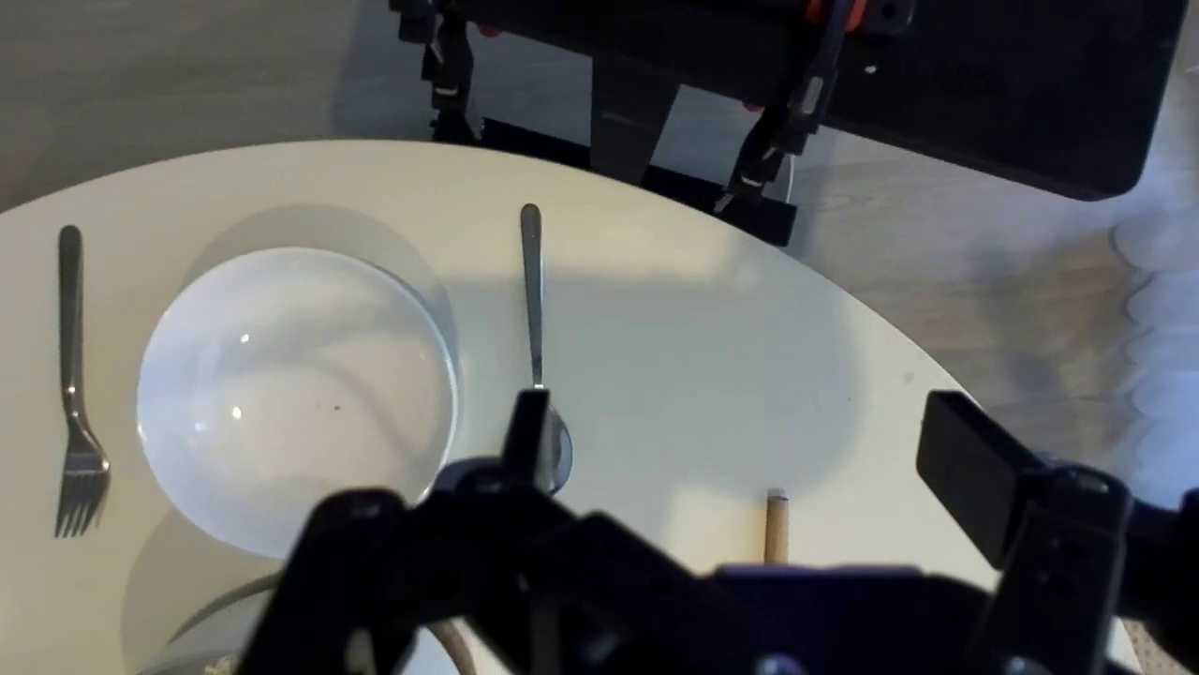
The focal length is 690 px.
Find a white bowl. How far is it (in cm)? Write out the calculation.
Position in the image: (297, 382)
Endpoints: (146, 455), (440, 331)
Size in pixels = √((440 − 146)² + (455 − 331)²) = 319 px
Physical size ≈ 18.0 cm
Depth = focal length × physical size / size in pixels = 690 × 18.0 / 319 = 38.9 cm
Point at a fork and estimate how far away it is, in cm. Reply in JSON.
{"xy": [85, 467], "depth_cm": 43.3}
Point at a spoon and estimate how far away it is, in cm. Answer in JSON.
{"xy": [530, 214], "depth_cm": 44.4}
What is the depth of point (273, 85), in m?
1.190
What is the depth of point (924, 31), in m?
0.373
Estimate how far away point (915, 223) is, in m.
1.256
